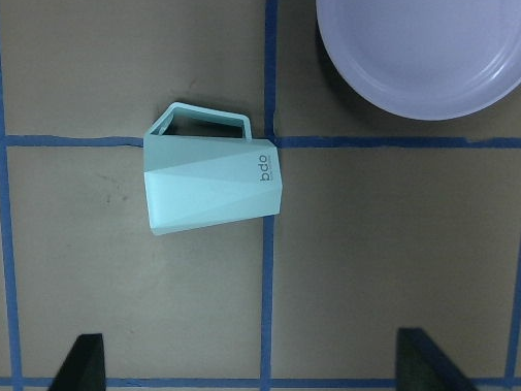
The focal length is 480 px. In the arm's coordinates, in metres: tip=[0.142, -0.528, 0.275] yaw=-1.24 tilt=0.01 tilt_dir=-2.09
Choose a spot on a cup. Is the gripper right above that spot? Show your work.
Cup: at (207, 193)
Spot straight below the gripper: (226, 210)
Gap right in the image ≈ -0.014 m
Gap up in the image ≈ 0.014 m
Image right, in the arm's axes = (cos(yaw), sin(yaw)) = (cos(-1.24), sin(-1.24)) = (0.325, -0.946)
Image up, in the arm's axes = (-sin(yaw), cos(yaw)) = (0.946, 0.325)
Move = gap right × image right + gap up × image up = -0.014 × (0.325, -0.946) + 0.014 × (0.946, 0.325) = (0.009, 0.018) m
New position = tip + move = (0.142, -0.528) + (0.009, 0.018) = (0.151, -0.510) m
Length of the move = √(0.009² + 0.018²) = 0.02012 m
Lined up (within 0.02 m)? 0.02012 ≥ 0.02, so no
